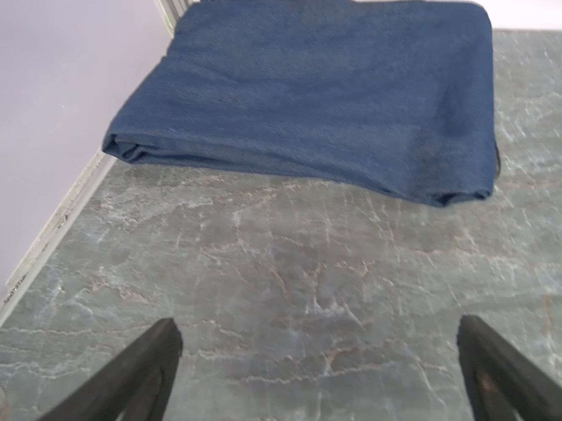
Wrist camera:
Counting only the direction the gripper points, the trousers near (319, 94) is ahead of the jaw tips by 7.9 inches.
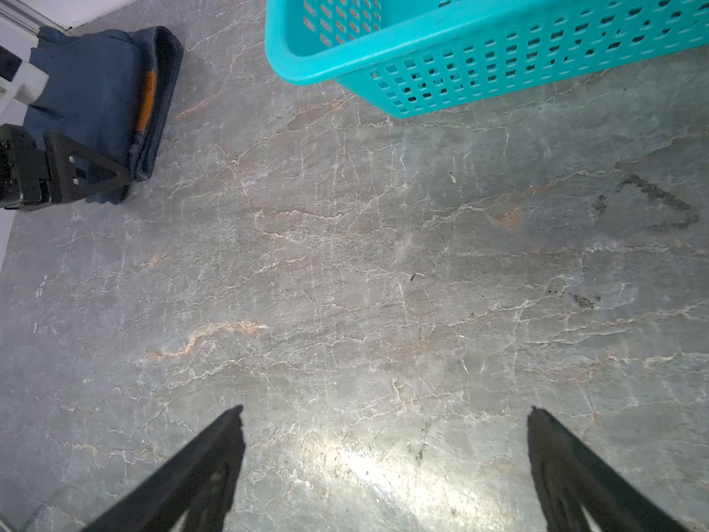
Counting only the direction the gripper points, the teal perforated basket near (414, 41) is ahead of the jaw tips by 3.6 inches.
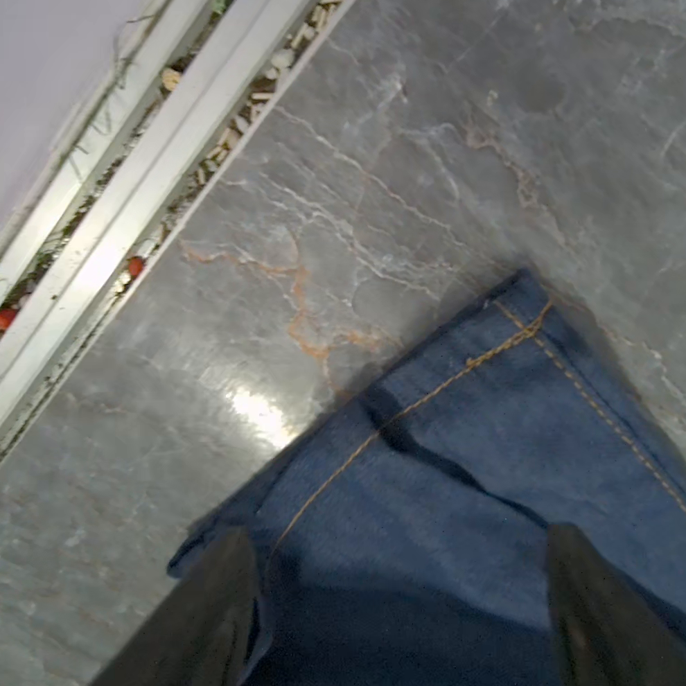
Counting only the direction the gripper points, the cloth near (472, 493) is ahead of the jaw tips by 2.1 inches.
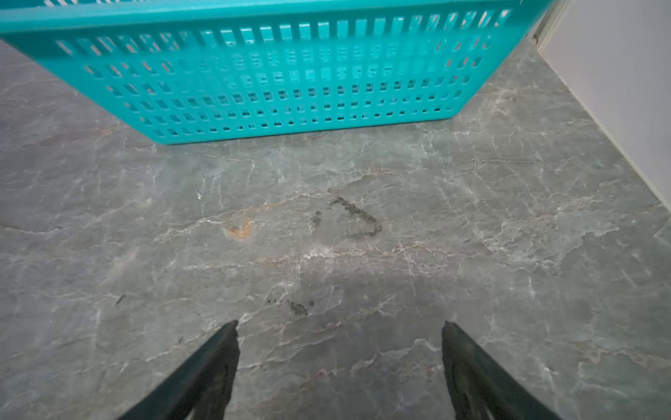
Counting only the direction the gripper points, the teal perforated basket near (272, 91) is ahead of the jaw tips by 4.6 inches.
